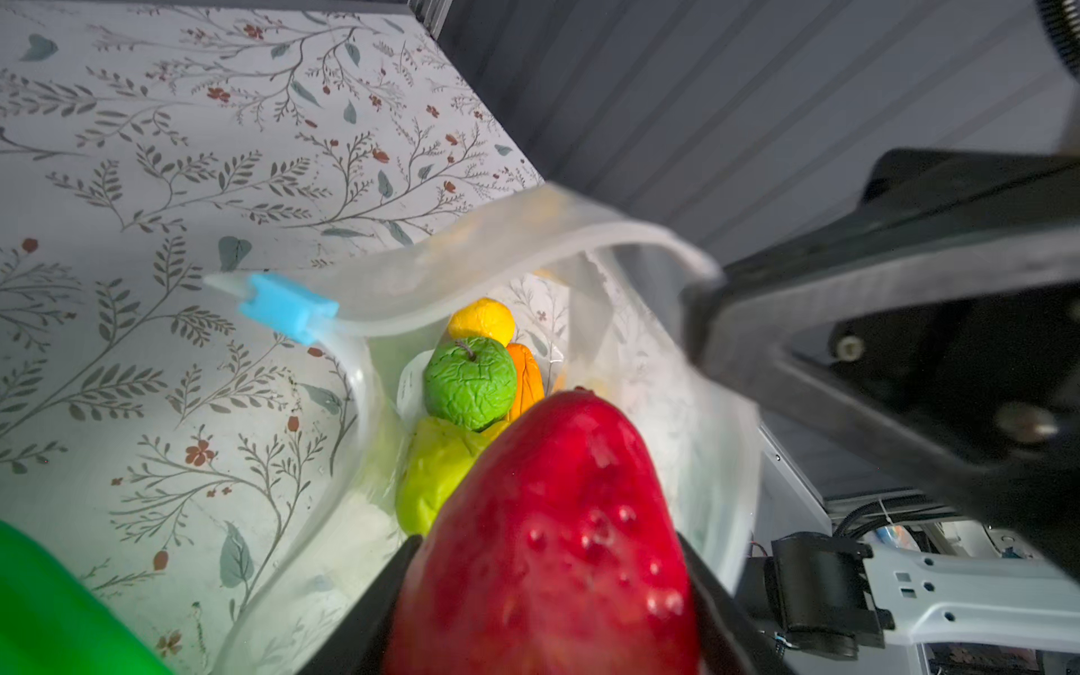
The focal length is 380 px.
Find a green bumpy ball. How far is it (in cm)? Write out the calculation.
Position in the image: (470, 373)
Edges: (429, 364), (514, 397)
Span in pixels = sqrt((514 - 429)^2 + (397 - 364)^2) = 91 px
Physical span ≈ 6.7 cm
Depth = focal length * physical span / span in pixels = 380 * 6.7 / 91 = 28.0 cm
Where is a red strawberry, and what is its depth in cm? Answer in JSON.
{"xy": [549, 582], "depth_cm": 6.1}
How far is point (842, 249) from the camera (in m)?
0.072
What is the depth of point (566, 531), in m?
0.065
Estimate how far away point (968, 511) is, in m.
0.081
